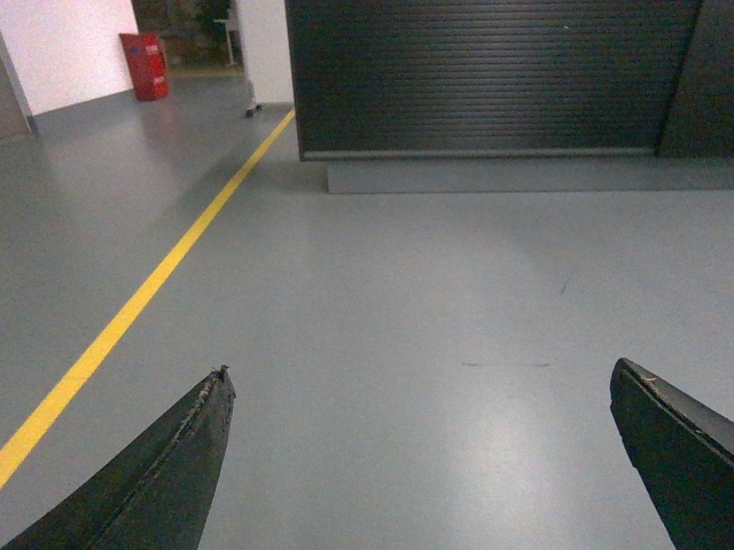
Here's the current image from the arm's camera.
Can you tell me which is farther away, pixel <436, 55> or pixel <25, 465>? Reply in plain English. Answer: The farther one is pixel <436, 55>.
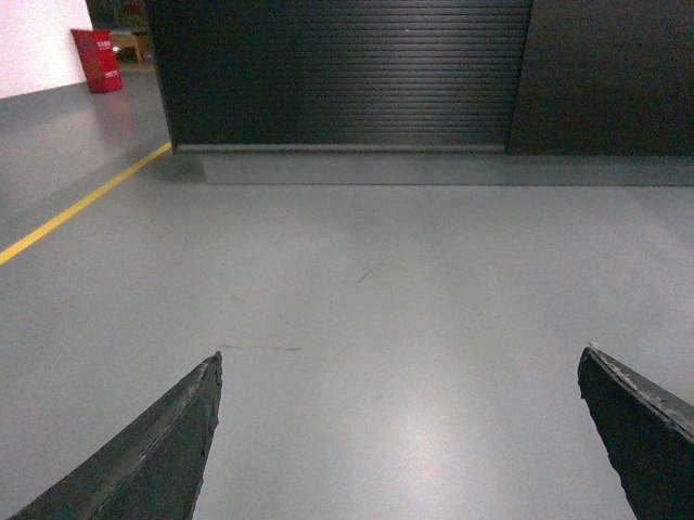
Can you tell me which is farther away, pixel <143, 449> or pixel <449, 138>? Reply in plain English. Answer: The farther one is pixel <449, 138>.
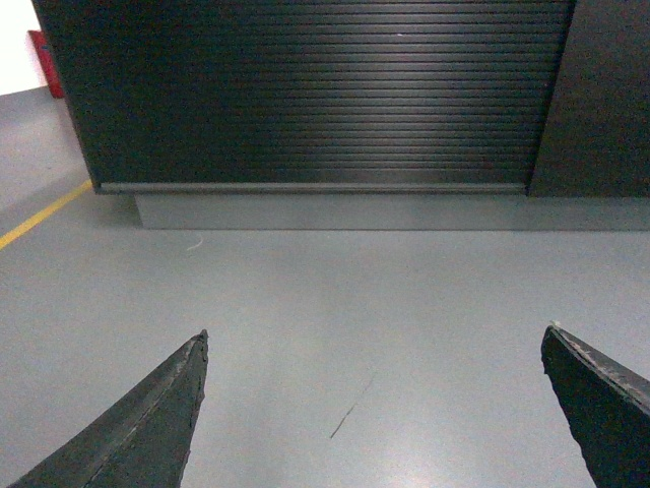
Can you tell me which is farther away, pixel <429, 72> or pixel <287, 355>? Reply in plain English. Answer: The farther one is pixel <429, 72>.
